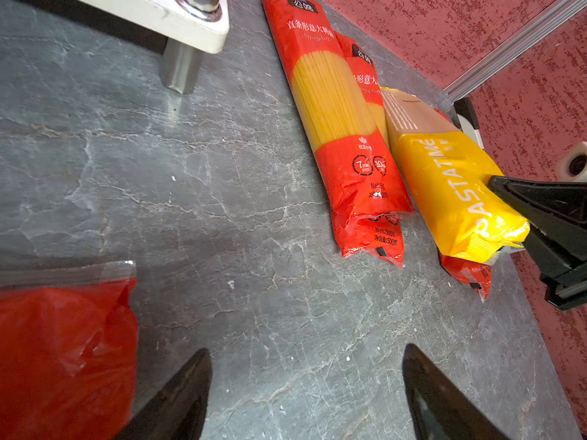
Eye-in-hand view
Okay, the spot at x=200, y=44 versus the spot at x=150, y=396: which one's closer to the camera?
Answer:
That's the spot at x=150, y=396.
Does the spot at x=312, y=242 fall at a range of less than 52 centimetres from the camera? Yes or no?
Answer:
Yes
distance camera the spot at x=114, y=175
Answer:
It's 16.0 centimetres away.
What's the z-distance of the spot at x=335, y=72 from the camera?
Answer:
The depth is 26.8 centimetres.
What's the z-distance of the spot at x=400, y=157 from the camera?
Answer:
About 27.1 centimetres from the camera.
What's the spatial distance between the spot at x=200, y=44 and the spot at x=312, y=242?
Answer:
About 15.8 centimetres.
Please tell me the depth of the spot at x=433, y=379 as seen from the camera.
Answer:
7.2 centimetres from the camera.
